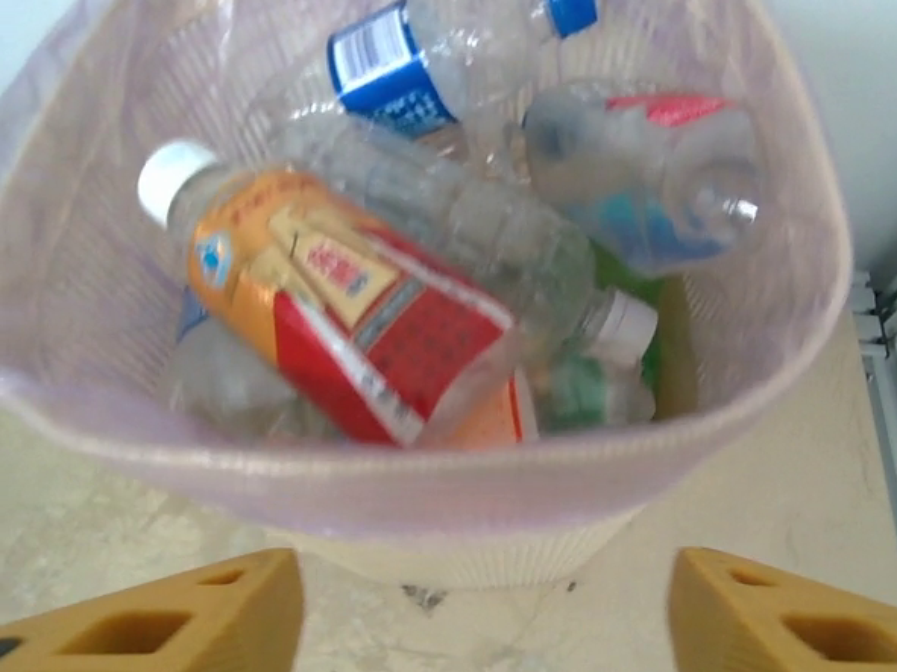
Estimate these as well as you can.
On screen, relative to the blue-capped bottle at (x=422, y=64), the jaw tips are lower.
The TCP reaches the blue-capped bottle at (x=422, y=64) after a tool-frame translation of 1.2in to the left, 2.8in up and 8.7in forward.
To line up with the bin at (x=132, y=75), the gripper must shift left.
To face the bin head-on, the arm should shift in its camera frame up.
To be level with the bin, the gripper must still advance 6.7in.
